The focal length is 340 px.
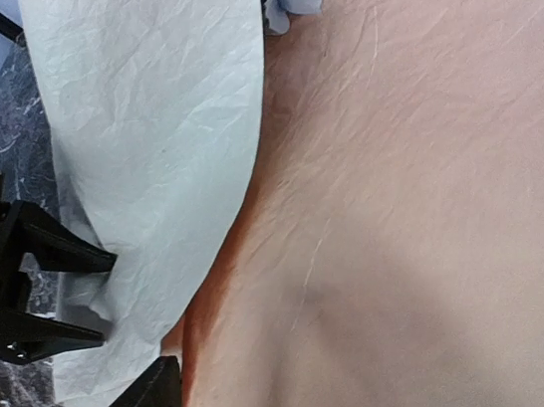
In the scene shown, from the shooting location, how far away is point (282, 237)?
0.639 ft

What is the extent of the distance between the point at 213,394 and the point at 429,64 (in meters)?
0.242

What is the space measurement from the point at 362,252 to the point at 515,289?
0.085 metres

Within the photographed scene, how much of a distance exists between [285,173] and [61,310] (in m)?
0.219

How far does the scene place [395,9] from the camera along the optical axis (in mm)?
203

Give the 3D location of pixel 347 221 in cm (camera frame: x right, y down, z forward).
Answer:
(4.1, 1.0, 18.2)

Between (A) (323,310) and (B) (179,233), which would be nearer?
(A) (323,310)

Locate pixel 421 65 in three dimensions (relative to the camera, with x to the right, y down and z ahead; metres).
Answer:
(0.093, -0.086, 0.186)

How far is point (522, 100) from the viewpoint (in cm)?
15.5

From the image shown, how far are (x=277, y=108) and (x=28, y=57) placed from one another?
544 mm

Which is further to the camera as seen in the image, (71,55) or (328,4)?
(328,4)

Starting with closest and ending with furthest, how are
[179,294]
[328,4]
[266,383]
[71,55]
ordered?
[71,55] < [266,383] < [179,294] < [328,4]

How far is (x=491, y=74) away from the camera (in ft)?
0.544

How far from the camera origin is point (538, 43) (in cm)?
15.7

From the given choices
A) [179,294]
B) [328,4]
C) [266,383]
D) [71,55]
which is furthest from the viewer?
[328,4]

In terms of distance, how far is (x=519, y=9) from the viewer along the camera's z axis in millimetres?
167

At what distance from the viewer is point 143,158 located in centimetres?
18.3

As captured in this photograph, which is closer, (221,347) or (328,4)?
(221,347)

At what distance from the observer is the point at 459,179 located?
6.37 inches

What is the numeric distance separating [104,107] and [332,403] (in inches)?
7.76

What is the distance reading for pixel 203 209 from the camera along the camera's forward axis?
195mm

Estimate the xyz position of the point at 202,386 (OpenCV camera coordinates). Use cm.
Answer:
(-4.3, 11.3, 18.7)

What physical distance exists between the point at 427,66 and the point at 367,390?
185 millimetres
